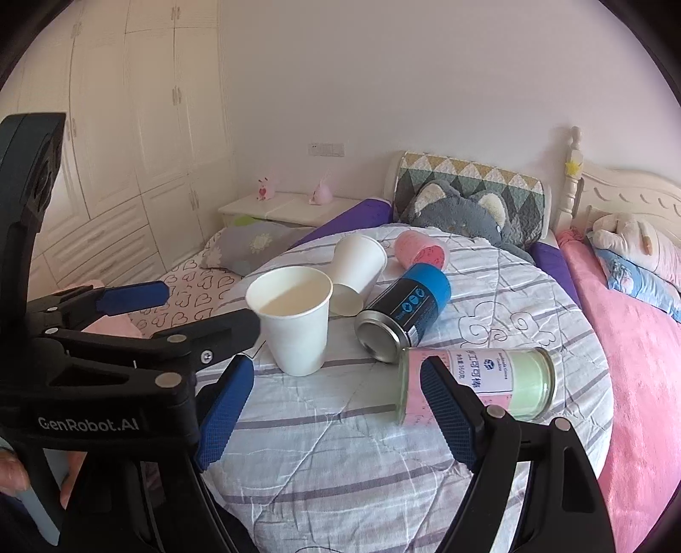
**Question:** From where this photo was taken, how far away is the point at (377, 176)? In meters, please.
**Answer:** 1.274 m

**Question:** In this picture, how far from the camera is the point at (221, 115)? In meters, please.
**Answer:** 1.534 m

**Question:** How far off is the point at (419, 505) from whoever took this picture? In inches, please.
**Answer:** 5.3 in

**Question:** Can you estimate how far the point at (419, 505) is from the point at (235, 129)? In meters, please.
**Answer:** 2.120 m

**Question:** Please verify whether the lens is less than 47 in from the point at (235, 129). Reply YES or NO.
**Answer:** NO

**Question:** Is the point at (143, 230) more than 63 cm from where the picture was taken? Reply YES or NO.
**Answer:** YES

